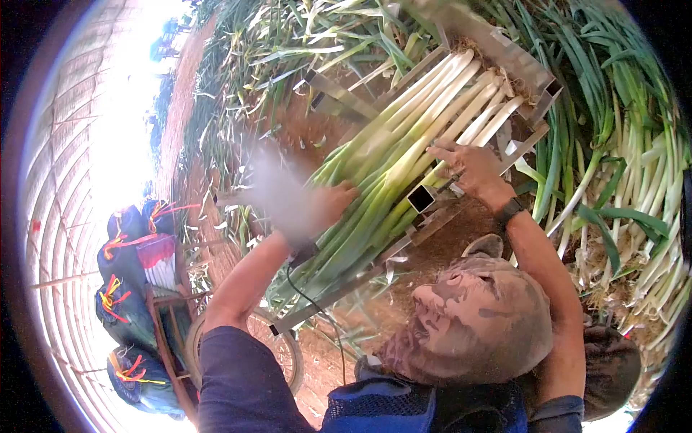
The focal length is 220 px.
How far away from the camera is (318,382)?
3.654ft

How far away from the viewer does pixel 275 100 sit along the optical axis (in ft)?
3.24

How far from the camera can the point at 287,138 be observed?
0.98 m

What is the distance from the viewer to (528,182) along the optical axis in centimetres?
51.3

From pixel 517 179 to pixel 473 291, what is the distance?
0.53m

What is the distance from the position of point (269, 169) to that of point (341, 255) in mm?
796

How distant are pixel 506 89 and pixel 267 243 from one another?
586 mm

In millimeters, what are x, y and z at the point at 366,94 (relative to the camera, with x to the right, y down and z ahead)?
(22, -516, 805)

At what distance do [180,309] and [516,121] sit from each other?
183.6 centimetres

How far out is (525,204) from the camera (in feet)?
1.70

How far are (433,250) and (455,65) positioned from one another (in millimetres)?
541

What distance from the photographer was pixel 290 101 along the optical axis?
95.6cm

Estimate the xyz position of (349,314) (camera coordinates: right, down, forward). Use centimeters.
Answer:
(-5.0, 39.6, 87.1)

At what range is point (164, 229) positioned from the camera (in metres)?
0.94

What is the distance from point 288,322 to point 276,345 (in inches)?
47.94

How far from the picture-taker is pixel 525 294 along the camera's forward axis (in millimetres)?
147

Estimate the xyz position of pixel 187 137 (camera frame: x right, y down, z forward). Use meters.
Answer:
(-2.066, -0.979, 1.879)

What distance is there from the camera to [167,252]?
2.719 feet
